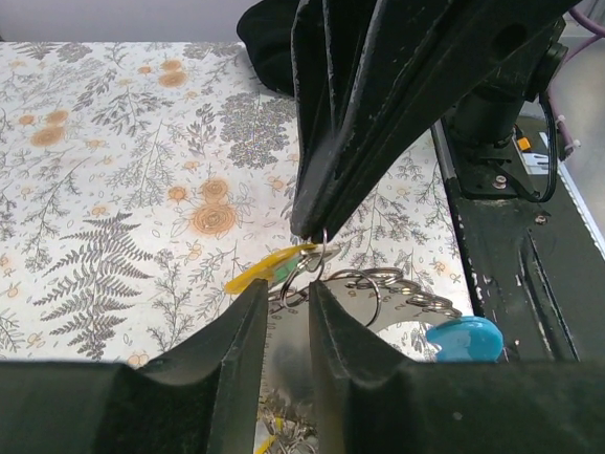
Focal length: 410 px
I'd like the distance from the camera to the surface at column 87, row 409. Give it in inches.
About 1.2 inches.
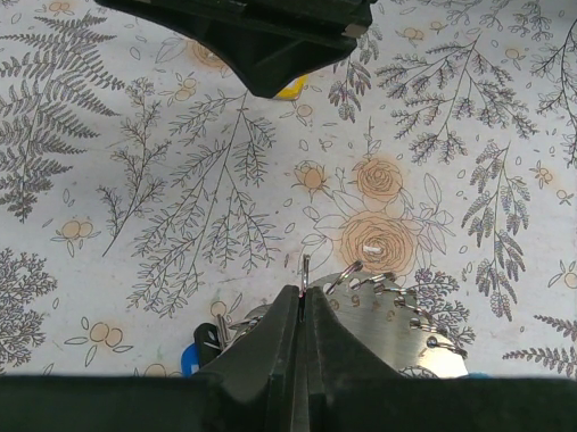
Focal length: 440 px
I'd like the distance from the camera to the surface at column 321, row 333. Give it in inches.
About 3.9 inches.
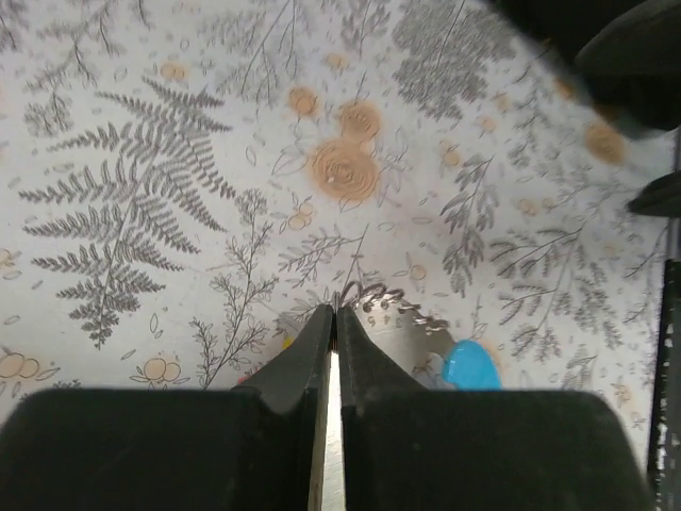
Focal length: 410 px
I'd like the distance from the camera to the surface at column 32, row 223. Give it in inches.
About 8.0 inches.
